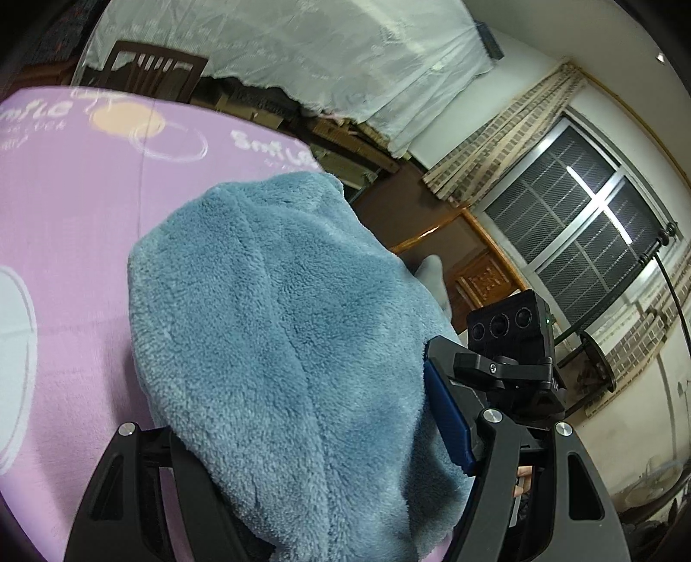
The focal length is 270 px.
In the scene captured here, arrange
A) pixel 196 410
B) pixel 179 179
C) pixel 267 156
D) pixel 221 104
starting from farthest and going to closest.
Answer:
pixel 221 104
pixel 267 156
pixel 179 179
pixel 196 410

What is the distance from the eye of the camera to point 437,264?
2.360 ft

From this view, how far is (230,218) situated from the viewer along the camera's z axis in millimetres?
94

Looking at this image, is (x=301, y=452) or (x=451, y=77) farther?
(x=451, y=77)

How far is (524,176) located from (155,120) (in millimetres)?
1856

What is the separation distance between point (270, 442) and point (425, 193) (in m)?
1.674

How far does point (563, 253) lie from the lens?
3.993 feet

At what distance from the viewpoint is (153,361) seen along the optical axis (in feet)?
0.203

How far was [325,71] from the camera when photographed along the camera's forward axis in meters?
0.860

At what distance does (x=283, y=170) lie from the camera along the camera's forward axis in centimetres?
50.2

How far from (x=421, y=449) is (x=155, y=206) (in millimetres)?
324

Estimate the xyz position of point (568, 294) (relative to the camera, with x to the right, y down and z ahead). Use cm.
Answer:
(135.8, 0.2, 121.1)

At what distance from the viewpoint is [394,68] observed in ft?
3.115

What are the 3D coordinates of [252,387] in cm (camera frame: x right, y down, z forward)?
(-2.8, 2.8, 7.3)

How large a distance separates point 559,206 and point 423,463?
182.9 cm

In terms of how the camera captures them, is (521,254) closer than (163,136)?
No

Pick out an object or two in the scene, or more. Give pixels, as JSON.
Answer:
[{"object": "purple bedsheet", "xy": [78, 208]}, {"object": "white mosquito net", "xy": [302, 56]}, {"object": "blue fleece garment", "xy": [281, 346]}, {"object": "dark window", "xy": [583, 216]}, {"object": "wooden chair", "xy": [156, 69]}]

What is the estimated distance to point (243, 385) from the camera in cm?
7.2
